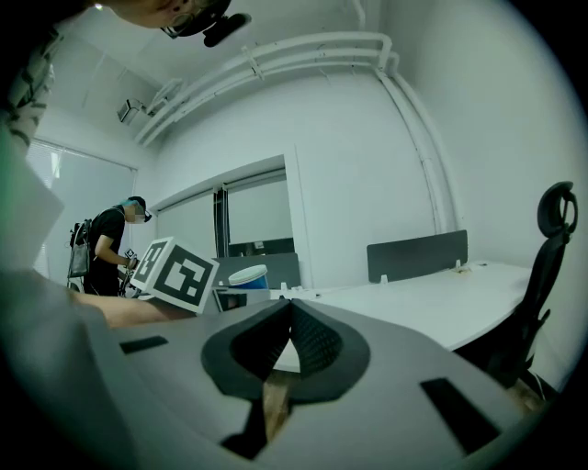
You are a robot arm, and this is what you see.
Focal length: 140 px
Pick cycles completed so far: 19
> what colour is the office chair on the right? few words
It's black
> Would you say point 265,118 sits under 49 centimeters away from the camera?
No.
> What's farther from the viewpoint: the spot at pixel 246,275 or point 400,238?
Point 400,238 is further away.
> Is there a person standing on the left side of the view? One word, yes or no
Yes
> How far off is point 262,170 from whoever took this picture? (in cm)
Somewhere near 118.4 centimeters.
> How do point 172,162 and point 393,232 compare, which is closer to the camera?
Point 393,232, I think.
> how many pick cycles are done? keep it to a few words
19 pick cycles
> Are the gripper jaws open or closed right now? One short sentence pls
The jaws look partly open, with a gap between them.
